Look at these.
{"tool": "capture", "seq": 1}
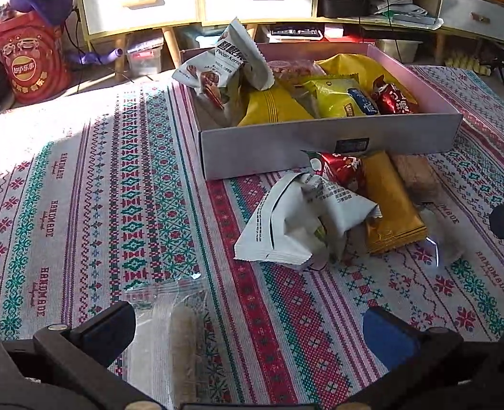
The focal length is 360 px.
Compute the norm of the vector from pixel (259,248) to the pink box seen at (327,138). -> 12 centimetres
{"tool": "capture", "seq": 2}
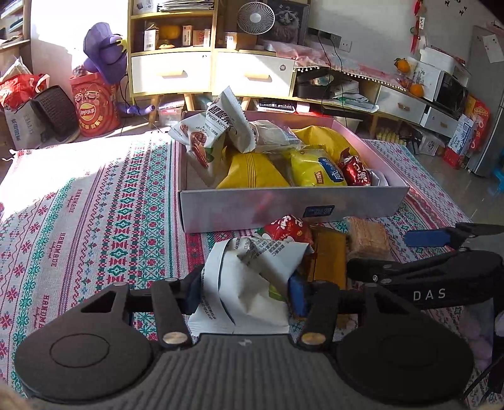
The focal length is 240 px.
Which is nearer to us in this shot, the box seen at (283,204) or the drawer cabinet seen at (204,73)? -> the box
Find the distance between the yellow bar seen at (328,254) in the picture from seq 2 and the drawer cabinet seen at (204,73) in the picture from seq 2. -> 98 centimetres
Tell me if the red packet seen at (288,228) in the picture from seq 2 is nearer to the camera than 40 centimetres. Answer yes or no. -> yes
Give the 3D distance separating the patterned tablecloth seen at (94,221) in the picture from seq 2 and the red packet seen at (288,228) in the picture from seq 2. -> 18 centimetres
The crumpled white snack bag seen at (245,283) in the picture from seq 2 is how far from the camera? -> 11 centimetres
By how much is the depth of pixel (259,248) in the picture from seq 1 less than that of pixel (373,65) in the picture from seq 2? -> 91 centimetres
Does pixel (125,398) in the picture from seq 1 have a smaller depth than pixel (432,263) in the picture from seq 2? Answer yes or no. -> yes
